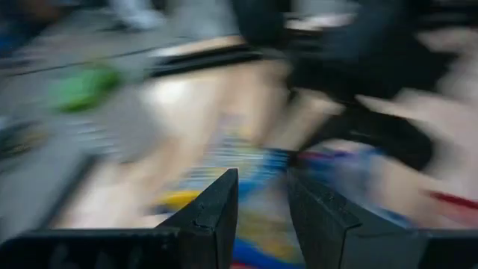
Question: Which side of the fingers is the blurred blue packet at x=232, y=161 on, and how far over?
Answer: 2.5 centimetres to the left

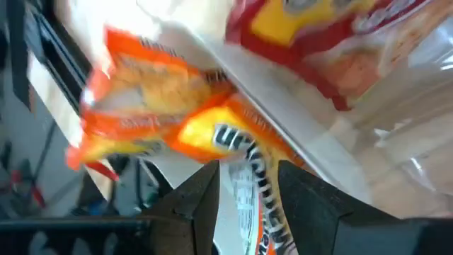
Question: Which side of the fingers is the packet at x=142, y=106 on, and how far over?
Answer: 7.1 centimetres to the left

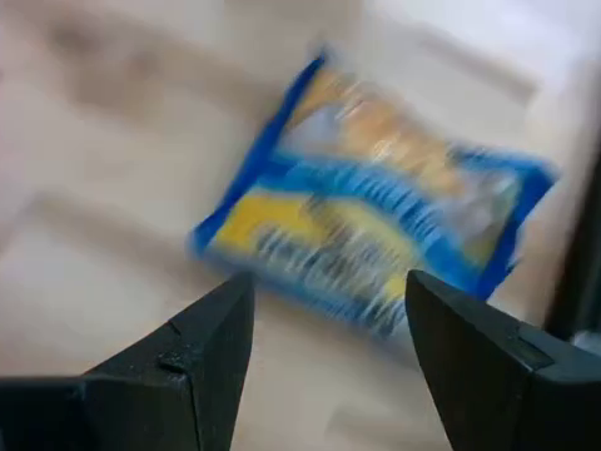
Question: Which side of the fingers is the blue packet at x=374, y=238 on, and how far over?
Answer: 2.4 centimetres to the right

